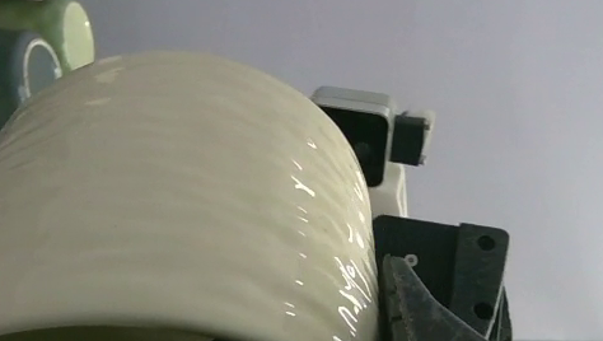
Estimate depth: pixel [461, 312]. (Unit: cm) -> Around 20.7 cm
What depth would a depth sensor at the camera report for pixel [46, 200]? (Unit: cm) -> Around 8.9 cm
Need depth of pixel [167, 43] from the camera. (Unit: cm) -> Around 71.1 cm
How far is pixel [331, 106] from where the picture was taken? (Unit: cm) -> Around 25.6 cm
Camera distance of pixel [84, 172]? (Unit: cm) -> Around 9.4 cm
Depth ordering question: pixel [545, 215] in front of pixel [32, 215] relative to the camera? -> No
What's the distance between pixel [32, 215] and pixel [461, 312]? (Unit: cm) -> Around 16.5 cm
